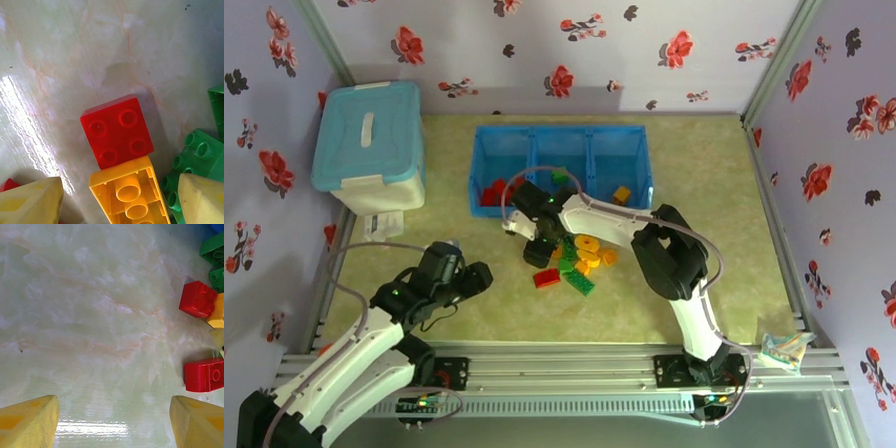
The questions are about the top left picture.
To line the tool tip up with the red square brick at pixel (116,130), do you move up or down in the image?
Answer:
Up.
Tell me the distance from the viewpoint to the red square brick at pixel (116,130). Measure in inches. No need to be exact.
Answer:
4 in.
